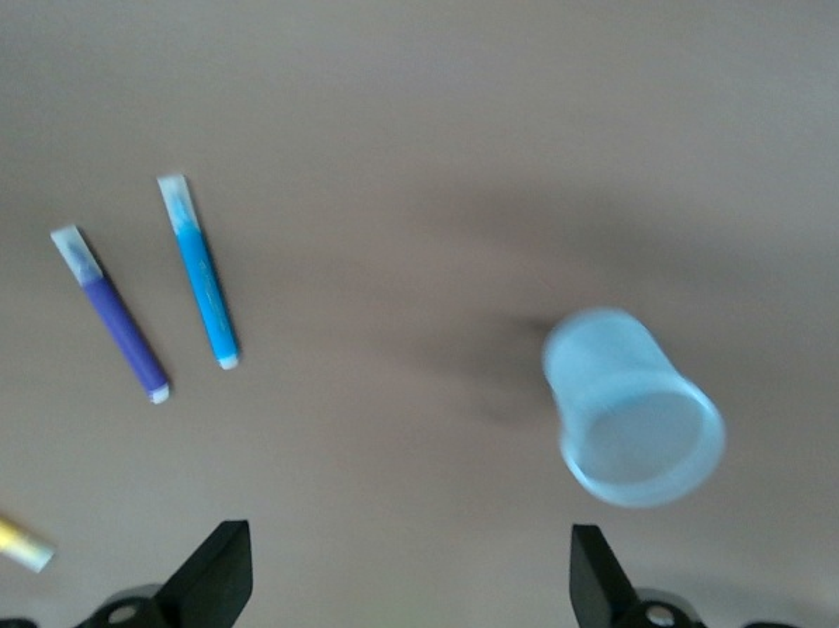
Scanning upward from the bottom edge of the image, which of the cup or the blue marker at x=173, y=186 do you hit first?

the cup

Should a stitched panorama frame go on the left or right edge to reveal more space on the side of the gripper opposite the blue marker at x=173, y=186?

right

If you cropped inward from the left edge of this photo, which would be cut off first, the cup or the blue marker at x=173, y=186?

the blue marker

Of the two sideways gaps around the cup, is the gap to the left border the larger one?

yes

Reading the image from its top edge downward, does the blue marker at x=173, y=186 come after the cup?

no

